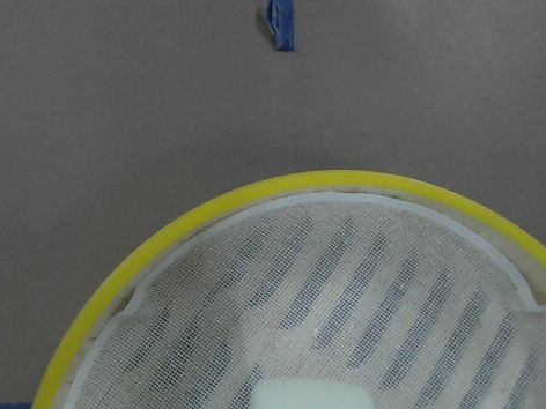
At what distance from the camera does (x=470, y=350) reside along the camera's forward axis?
8.76 inches

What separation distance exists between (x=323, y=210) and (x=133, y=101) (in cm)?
11.4

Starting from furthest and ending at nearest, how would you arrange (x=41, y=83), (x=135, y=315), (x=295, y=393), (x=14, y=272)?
(x=41, y=83)
(x=14, y=272)
(x=135, y=315)
(x=295, y=393)

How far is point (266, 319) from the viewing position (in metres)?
0.22

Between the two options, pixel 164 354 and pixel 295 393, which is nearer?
pixel 295 393

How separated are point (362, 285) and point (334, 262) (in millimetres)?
15

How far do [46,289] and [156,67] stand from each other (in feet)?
0.39

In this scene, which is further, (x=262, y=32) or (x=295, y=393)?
(x=262, y=32)

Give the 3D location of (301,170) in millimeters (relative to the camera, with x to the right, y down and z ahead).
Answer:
(14, -17, 263)

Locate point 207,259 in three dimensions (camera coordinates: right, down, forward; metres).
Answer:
(-0.027, 0.022, 0.219)

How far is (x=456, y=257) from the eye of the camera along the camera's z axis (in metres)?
0.22

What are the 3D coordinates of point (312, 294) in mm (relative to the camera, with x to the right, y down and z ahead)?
(17, 37, 224)

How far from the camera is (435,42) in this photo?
28.3cm

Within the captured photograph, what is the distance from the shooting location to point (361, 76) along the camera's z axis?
0.28 metres

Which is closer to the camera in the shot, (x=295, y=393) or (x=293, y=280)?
(x=295, y=393)

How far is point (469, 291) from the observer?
0.23 metres

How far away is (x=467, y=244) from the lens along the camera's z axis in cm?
21.9

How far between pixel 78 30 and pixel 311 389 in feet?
0.73

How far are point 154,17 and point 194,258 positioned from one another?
136 mm

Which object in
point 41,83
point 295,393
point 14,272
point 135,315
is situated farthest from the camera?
point 41,83

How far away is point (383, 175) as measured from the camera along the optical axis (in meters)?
0.20

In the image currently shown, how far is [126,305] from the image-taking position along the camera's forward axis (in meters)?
0.20

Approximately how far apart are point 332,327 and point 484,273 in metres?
0.07
